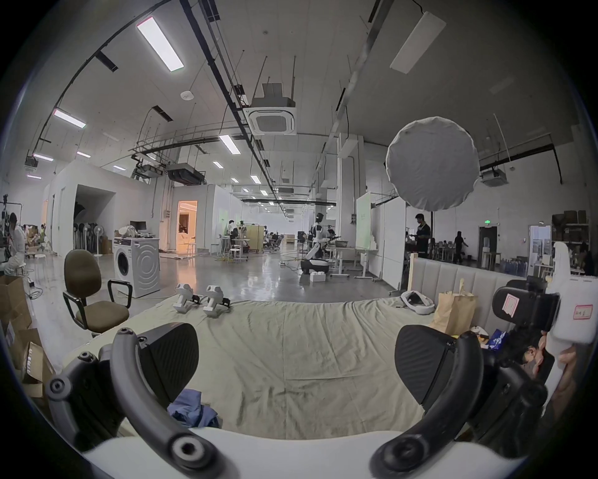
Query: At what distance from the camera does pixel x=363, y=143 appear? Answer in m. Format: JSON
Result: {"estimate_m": 6.2}
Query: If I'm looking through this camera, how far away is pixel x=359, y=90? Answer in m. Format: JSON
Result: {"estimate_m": 3.5}
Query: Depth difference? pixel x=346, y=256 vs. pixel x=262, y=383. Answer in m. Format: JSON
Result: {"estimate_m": 5.4}
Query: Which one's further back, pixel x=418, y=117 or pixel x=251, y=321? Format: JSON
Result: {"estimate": "pixel x=418, y=117"}
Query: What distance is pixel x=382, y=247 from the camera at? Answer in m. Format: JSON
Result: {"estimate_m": 3.8}
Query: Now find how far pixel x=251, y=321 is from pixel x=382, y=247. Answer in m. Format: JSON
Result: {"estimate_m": 3.6}
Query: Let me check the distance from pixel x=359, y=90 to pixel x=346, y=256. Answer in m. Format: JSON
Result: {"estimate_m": 5.2}
